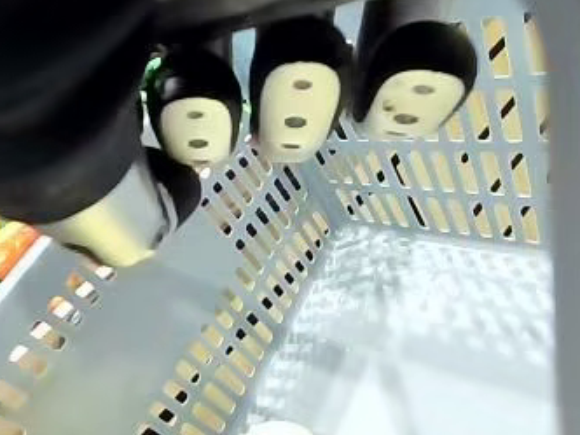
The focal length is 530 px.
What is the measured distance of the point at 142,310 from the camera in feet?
0.827

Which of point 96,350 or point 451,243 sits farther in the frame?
point 451,243

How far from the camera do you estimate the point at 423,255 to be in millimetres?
342

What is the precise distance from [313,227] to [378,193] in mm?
47

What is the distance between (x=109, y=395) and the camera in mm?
242

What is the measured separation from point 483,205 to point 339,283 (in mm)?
96

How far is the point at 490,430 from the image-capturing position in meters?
0.276

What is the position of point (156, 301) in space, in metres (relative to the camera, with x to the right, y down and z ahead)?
(-0.066, 0.042, 0.259)

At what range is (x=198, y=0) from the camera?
0.064 metres

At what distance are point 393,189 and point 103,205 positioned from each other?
0.267 metres

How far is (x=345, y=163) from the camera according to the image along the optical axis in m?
0.338

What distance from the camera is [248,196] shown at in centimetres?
30.9

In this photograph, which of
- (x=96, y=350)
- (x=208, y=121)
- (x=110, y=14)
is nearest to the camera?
(x=110, y=14)

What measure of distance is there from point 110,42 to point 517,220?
28.7cm

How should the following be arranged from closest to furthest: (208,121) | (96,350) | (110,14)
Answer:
(110,14)
(208,121)
(96,350)

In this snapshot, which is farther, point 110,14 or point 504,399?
point 504,399

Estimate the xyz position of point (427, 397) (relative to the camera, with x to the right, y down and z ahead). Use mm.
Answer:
(67, 91, 296)

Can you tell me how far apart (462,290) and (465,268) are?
14 mm

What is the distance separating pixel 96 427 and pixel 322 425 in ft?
0.410

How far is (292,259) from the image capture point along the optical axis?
0.346 metres

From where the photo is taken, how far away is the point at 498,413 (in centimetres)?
27.9

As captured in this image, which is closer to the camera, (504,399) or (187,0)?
(187,0)

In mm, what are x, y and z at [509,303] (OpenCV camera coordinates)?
(111, 43, 307)
